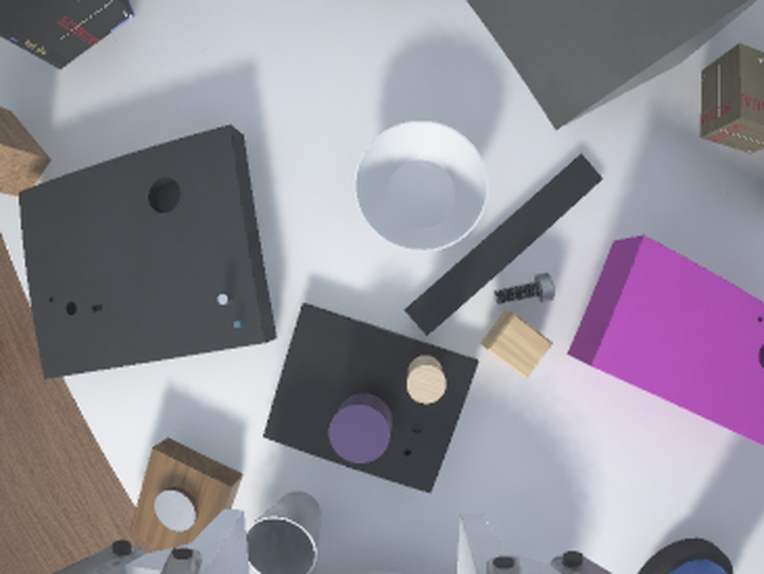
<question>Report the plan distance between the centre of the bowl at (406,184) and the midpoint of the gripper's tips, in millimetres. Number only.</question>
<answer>129</answer>
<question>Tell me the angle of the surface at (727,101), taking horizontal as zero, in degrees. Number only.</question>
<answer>90</answer>
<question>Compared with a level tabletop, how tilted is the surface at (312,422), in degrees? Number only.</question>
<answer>0</answer>
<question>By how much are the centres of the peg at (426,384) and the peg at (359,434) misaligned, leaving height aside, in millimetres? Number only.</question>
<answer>51</answer>
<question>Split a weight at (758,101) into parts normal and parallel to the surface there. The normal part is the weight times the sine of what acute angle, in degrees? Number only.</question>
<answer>90</answer>
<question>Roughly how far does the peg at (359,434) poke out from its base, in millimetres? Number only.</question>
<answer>33</answer>
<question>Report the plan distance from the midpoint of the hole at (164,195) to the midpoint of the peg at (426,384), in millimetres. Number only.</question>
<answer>208</answer>
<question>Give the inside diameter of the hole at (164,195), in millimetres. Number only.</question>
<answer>24</answer>
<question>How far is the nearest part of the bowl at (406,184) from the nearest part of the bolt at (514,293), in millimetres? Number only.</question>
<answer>45</answer>
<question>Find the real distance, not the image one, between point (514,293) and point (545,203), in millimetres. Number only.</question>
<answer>64</answer>
